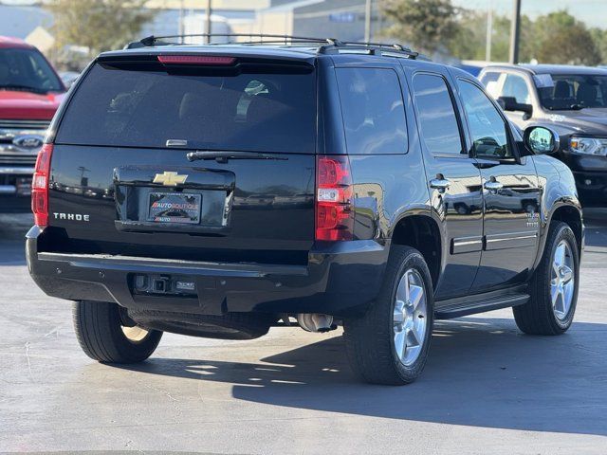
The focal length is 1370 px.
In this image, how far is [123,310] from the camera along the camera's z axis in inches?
308

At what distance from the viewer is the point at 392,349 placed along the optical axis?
7332mm

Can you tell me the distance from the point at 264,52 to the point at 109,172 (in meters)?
1.02

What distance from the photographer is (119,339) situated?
314 inches

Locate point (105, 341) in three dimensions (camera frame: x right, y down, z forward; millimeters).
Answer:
(-1140, 659, 7922)

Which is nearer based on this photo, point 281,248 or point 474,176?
point 281,248

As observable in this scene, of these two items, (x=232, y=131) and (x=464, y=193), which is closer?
(x=232, y=131)

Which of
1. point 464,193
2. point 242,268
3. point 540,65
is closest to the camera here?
point 242,268

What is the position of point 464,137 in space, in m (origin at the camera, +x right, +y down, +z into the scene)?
(0.98, -0.55, 8.40)

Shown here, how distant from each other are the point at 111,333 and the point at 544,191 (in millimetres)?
3150

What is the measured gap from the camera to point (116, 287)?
7074mm

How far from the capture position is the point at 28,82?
16.2m

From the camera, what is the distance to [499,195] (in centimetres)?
862

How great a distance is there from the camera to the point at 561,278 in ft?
31.6

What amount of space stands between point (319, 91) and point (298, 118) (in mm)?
184

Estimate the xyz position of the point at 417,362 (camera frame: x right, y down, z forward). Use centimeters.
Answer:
(64, 76, 768)

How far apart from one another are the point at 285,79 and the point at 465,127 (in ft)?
5.83

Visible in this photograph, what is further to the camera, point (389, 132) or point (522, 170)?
point (522, 170)

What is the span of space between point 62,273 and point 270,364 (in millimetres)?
1577

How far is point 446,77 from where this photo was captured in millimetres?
8359

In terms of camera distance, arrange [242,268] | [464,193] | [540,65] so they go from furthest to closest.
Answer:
1. [540,65]
2. [464,193]
3. [242,268]

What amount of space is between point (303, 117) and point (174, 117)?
70 centimetres

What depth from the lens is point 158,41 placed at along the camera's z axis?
28.8 ft
